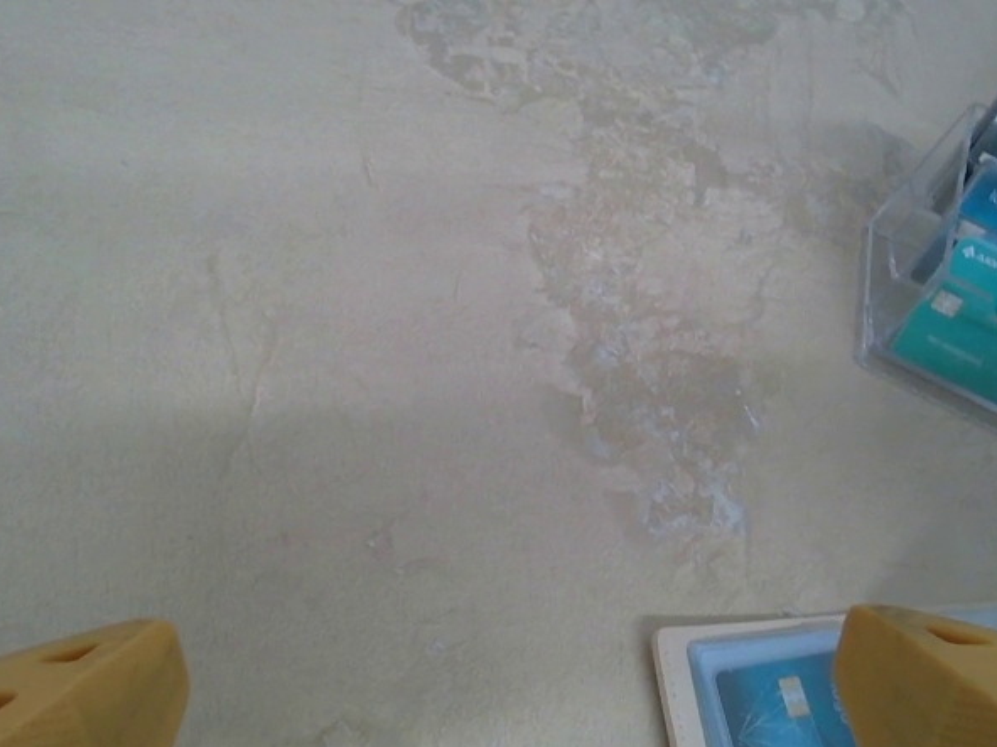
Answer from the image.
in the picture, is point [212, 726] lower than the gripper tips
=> Yes.
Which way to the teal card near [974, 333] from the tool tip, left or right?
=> Aligning the TCP with the teal card near [974, 333] requires a shift to the right.
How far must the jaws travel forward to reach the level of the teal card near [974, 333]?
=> For the fingertips to be even with the teal card near [974, 333], the arm must advance 0.195 metres.
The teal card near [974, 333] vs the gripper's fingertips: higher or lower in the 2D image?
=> In the 2D image, the teal card near [974, 333] appears higher than the gripper's fingertips.
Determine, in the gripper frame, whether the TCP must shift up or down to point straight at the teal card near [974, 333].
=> In the tool frame, the vertical direction toward the teal card near [974, 333] is down.
